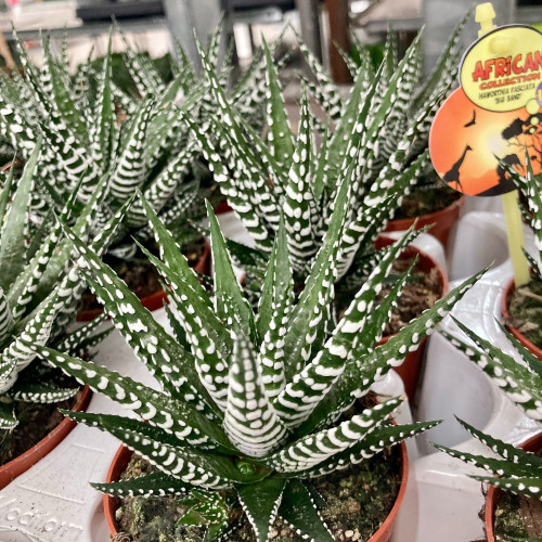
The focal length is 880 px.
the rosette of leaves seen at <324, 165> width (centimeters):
10.0
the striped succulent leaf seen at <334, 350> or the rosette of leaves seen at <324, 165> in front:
striped succulent leaf
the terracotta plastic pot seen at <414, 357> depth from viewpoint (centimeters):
35.2
